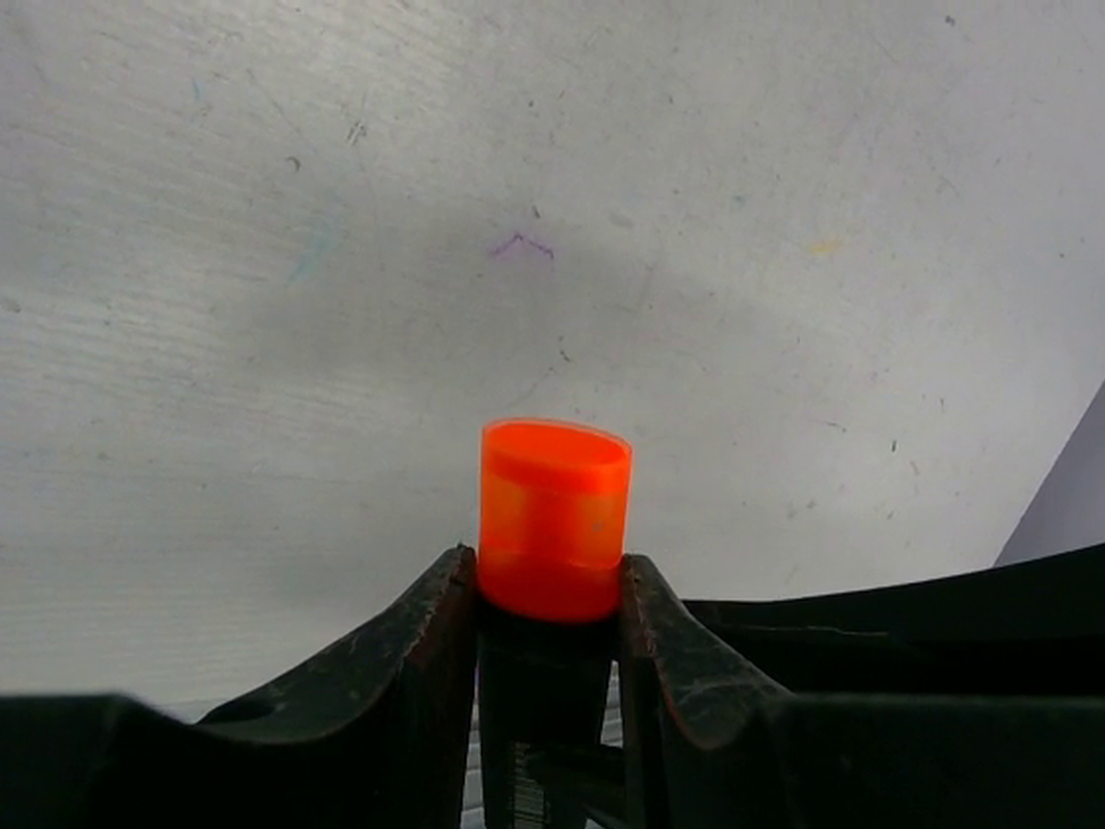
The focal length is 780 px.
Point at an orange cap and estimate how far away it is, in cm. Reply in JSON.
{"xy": [556, 477], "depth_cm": 12.4}
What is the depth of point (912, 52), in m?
0.327
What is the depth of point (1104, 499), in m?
0.660
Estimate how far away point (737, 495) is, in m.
0.409
